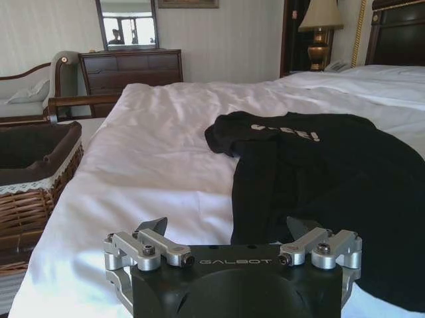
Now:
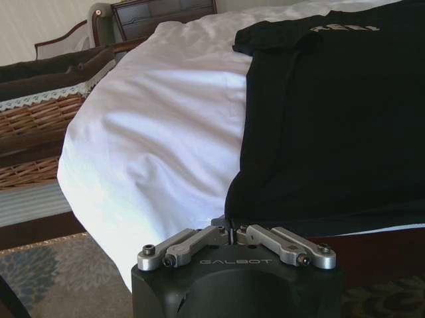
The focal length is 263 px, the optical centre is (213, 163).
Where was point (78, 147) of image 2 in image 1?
[41, 292]
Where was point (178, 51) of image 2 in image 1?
[149, 139]
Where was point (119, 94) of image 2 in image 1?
[93, 220]
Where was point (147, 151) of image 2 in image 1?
[120, 300]
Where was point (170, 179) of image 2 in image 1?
out of view
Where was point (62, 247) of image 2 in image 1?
out of view
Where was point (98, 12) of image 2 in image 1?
[64, 60]
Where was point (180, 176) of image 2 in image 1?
out of view
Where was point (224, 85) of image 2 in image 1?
[198, 207]
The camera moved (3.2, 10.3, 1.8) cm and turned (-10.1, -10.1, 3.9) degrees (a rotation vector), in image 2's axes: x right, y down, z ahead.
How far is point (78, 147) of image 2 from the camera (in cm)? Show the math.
In image 1: (41, 292)
Lens distortion: small
Corrected for the turn = (41, 292) rotated by (10.1, 10.1, -3.9) degrees = (116, 238)
Parallax in y = 238 - 147 = 91 px
Pixels from centre = 238 - 163 = 75 px
Depth = (focal length * move down - pixels from centre * move ahead) / parallax = (263 * 10.3 - 75 * 1.8) / 91 = (2708.9 - 135) / 91 = 2573.9 / 91 = 28.3 cm
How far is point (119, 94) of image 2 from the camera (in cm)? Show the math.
In image 1: (93, 220)
Lens distortion: small
Corrected for the turn = (93, 220) rotated by (10.1, 10.1, -3.9) degrees = (150, 177)
Parallax in y = 177 - 94 = 83 px
Pixels from centre = 177 - 163 = 14 px
Depth = (focal length * move down - pixels from centre * move ahead) / parallax = (263 * 10.3 - 14 * 1.8) / 83 = (2708.9 - 25.2) / 83 = 2683.7 / 83 = 32.3 cm
